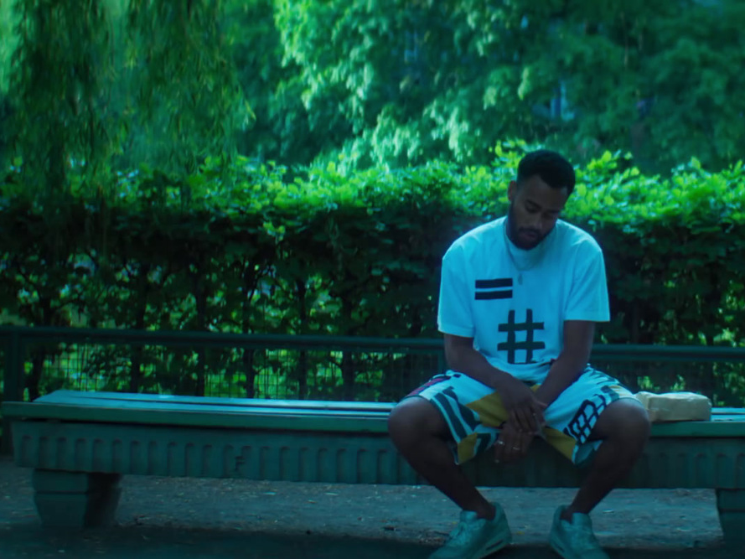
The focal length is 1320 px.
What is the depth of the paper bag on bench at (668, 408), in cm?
525.8
